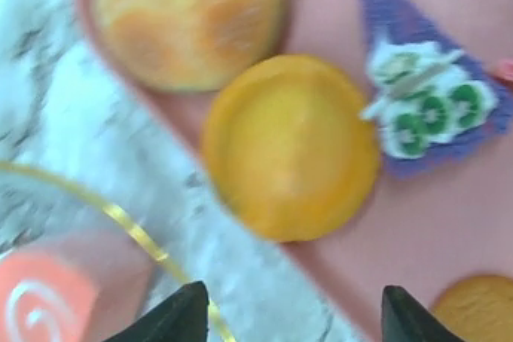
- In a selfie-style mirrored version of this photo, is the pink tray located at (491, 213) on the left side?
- yes
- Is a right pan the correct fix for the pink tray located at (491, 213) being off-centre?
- yes
